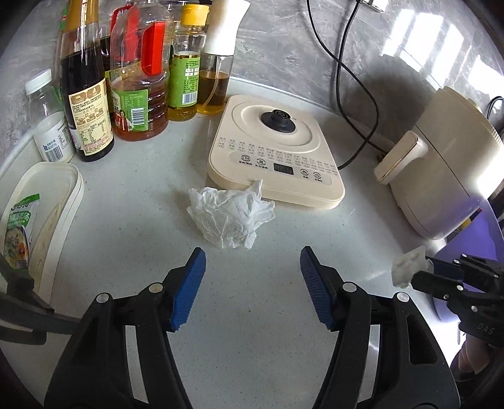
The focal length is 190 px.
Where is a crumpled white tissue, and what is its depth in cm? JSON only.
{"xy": [231, 220], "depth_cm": 16.0}
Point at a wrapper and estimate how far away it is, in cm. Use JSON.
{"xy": [406, 271], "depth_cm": 12.3}
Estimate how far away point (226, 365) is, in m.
0.109
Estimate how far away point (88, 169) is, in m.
0.177
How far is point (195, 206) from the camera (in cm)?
16.6
